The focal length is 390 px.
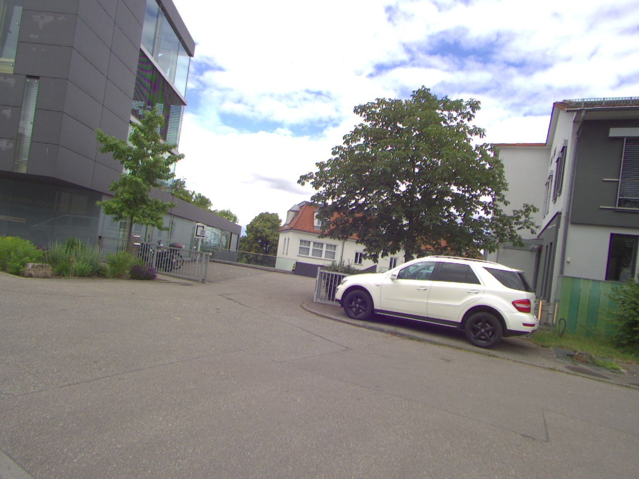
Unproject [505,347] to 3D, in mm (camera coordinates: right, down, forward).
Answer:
(4142, 2315, 8834)

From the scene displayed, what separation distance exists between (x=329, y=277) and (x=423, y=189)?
4.12 metres

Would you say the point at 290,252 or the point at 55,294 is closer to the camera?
the point at 55,294

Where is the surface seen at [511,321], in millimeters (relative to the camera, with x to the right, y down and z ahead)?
(3916, 1618, 8138)

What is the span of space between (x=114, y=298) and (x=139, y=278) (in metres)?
4.46

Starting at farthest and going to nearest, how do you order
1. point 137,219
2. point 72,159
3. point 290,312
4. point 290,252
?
point 290,252, point 72,159, point 137,219, point 290,312

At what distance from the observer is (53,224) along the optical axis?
16.3 m

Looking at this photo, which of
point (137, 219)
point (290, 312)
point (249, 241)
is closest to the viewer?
point (290, 312)

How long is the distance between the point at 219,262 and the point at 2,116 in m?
18.3

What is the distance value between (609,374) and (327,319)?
574 centimetres

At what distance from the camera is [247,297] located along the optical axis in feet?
39.4

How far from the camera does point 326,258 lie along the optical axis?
133 ft

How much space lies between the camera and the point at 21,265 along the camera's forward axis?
9.36m

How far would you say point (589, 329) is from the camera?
11505mm

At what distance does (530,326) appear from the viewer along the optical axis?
8039 millimetres

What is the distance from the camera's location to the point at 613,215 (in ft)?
46.1

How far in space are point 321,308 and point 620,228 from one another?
431 inches

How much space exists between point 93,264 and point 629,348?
1452 cm

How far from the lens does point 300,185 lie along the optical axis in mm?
14774

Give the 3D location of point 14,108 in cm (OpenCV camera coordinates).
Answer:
(-1030, -427, 1316)

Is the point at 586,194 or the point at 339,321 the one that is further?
the point at 586,194

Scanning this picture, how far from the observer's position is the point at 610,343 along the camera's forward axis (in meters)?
10.6
